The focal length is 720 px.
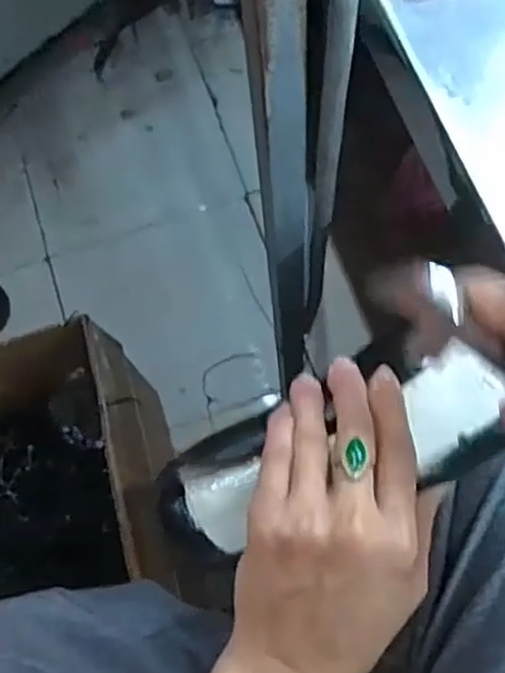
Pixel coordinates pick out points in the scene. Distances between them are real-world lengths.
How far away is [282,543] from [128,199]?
1222 mm

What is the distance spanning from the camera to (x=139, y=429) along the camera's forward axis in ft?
3.384

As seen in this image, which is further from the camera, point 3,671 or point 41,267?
point 41,267

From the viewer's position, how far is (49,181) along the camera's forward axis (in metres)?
1.448

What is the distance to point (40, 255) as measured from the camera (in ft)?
4.598

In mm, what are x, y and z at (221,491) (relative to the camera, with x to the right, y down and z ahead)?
(-13, 71, 331)

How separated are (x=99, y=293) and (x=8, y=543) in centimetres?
53.3

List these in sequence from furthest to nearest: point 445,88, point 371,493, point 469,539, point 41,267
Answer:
point 41,267
point 445,88
point 469,539
point 371,493

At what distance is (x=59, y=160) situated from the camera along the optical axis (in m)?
1.464

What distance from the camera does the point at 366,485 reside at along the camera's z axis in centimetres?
30.0

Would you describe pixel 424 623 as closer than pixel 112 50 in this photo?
Yes

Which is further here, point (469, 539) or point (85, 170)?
point (85, 170)

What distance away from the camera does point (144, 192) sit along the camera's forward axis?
143.1 centimetres

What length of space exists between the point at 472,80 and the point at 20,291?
1037 millimetres

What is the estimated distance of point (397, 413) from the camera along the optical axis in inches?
12.93

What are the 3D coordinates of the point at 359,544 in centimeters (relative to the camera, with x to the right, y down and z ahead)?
(4.2, 8.1, 27.7)

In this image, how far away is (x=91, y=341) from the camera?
0.923 meters

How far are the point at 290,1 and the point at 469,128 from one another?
20.8 cm

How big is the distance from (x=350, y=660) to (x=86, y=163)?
4.334 ft

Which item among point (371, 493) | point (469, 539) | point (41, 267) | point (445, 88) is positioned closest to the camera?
point (371, 493)

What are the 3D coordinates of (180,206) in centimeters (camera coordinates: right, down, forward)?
(-13.7, -25.4, 141.6)

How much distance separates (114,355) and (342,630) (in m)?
0.752

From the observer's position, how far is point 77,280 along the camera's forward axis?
138.5cm
